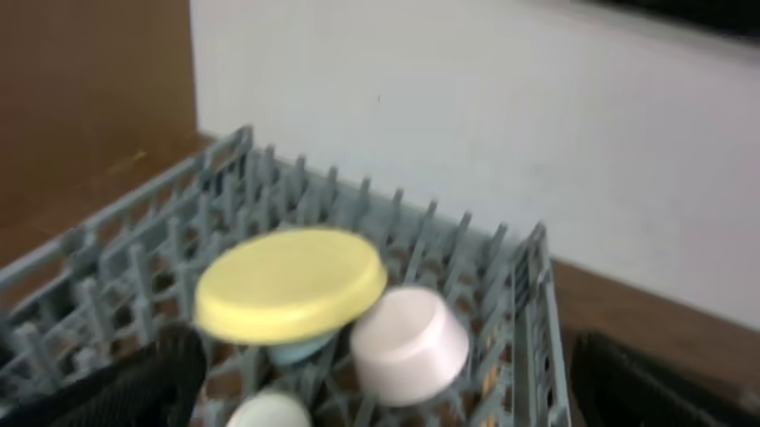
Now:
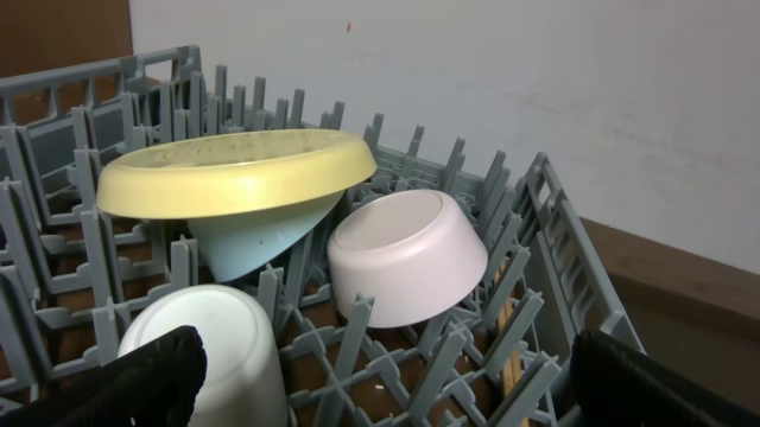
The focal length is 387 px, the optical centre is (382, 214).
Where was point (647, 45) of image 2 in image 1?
[640, 129]
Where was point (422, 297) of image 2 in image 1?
[415, 386]
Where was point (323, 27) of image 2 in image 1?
[354, 104]
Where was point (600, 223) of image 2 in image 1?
[596, 274]
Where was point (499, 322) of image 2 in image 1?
[483, 387]
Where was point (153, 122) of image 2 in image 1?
[216, 196]
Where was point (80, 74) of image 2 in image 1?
[168, 180]
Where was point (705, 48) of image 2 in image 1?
[694, 134]
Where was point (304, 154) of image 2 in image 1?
[333, 291]
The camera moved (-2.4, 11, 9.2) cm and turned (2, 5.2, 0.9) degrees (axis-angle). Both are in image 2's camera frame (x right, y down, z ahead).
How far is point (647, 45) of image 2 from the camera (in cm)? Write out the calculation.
In image 1: (640, 129)
Lens distortion: small
Corrected for the turn = (640, 129) rotated by (-2, -5.2, -0.9) degrees = (589, 144)
Shift in y = 144 - 45 = 99 px
Pixels from centre = 144 - 214 = -70 px
Depth = (focal length * move down - pixels from centre * move ahead) / shift = (387 * 11 - (-70) * 9.2) / 99 = (4257 - (-644)) / 99 = 4901 / 99 = 49.5 cm
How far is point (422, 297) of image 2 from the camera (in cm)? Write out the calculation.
In image 1: (415, 386)
Lens distortion: small
Corrected for the turn = (415, 386) rotated by (-2, -5.2, -0.9) degrees = (383, 401)
Shift in y = 401 - 297 = 104 px
Pixels from centre = 401 - 214 = 187 px
Depth = (focal length * move down - pixels from centre * move ahead) / shift = (387 * 11 - 187 * 9.2) / 104 = (4257 - 1720.4) / 104 = 2536.6 / 104 = 24.4 cm
